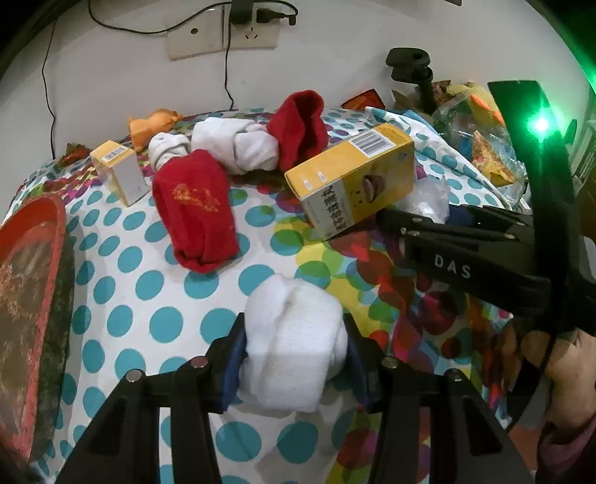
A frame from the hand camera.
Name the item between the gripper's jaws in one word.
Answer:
Sock
please estimate depth for the spotted tablecloth at pixel (123,268)
Give it in cm.
Answer:
About 13.6 cm from the camera.
Could you estimate how far the spot at pixel (470,275) is from the camera (cm)?
Answer:
8.2 cm from the camera.
Depth-wise, the spot at pixel (321,282) or the spot at pixel (294,437): which comes first?
Answer:
The spot at pixel (294,437) is nearer.
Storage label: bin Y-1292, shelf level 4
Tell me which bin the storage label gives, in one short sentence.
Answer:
The label gives bin Y-1292.
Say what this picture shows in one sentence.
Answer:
A gripper holds a rolled white sock over a table with a spotted cloth, where red and white socks and yellow boxes are lying.
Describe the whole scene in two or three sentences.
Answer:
A table against a pale wall is covered with a cloth of teal dots and multicoloured spots. On it are red and white socks, two yellow and white boxes and an orange object, with plastic packaging towards the back right. Black gripper jaws hold a white bundle in front, and a hand and a black device with a green light are at the right.
What is the depth value of the spot at pixel (216,394) (cm)?
Answer:
Looks like 6.3 cm.
